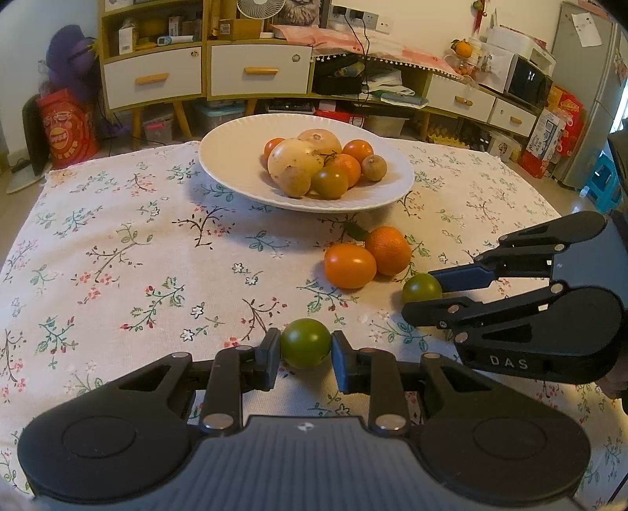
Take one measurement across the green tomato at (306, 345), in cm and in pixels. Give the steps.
Physical size ≈ 2.6 cm
Edge pixels: (306, 318), (306, 368)
Size in pixels = 368 − 318 = 50 px
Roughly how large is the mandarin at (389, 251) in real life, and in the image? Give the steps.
Physical size ≈ 3.8 cm
Edge pixels: (377, 227), (400, 272)
Size in pixels = √((400 − 377)² + (272 − 227)²) = 51 px
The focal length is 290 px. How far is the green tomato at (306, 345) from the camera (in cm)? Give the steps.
Distance = focal length × physical size / size in pixels = 290 × 2.6 / 50 = 15.1 cm
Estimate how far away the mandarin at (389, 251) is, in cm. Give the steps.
Distance = focal length × physical size / size in pixels = 290 × 3.8 / 51 = 21.6 cm
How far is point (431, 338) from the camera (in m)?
0.185
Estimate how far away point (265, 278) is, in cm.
20.6
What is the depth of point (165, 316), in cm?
17.2
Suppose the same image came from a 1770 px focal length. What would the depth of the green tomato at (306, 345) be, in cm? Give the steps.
Distance = focal length × physical size / size in pixels = 1770 × 2.6 / 50 = 92.0 cm
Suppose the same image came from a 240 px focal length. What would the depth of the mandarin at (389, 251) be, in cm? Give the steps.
Distance = focal length × physical size / size in pixels = 240 × 3.8 / 51 = 17.9 cm
